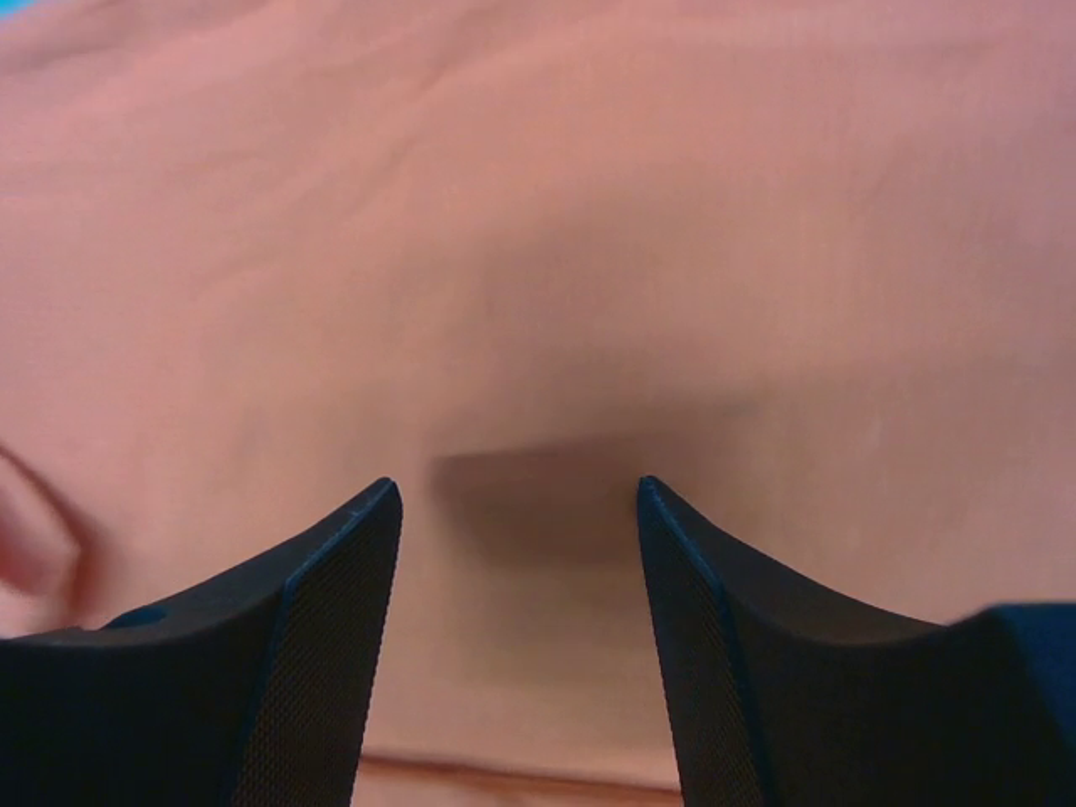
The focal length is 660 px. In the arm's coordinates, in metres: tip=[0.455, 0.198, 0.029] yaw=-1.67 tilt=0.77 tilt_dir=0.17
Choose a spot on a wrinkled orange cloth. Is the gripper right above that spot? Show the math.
Wrinkled orange cloth: at (506, 256)
Where the gripper would land: (528, 483)
Gap right in the picture ≈ -0.003 m
Gap up in the picture ≈ 0.054 m
Picture right, in the arm's axes = (cos(yaw), sin(yaw)) = (cos(-1.67), sin(-1.67)) = (-0.099, -0.995)
Picture up, in the arm's axes = (-sin(yaw), cos(yaw)) = (0.995, -0.099)
Move = gap right · picture right + gap up · picture up = -0.003 · (-0.099, -0.995) + 0.054 · (0.995, -0.099) = (0.054, -0.002) m
Target = tip + move = (0.455, 0.198) + (0.054, -0.002) = (0.509, 0.196) m
Length of the move = √(0.054² + (-0.002)²) = 0.054 m
Lined up (within 0.02 m)? 0.054 ≥ 0.02, so no
